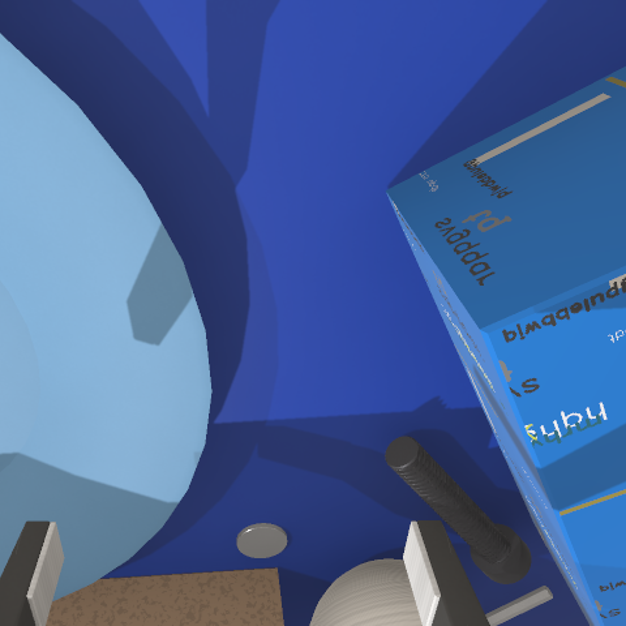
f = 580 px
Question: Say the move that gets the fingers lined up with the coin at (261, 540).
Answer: Right: 11 millimeters and down: 71 millimeters

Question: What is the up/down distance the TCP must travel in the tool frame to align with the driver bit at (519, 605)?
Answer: Down: 120 millimeters

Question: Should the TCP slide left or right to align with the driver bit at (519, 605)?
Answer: Right

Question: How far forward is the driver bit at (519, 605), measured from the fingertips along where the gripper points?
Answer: 59 millimeters

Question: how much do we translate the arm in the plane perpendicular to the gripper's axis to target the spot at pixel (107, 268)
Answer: Left: 30 millimeters and up: 52 millimeters

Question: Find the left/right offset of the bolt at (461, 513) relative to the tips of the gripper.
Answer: Right: 75 millimeters

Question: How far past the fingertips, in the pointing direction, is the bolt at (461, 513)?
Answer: 43 millimeters

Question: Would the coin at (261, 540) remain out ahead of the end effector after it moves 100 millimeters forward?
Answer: No

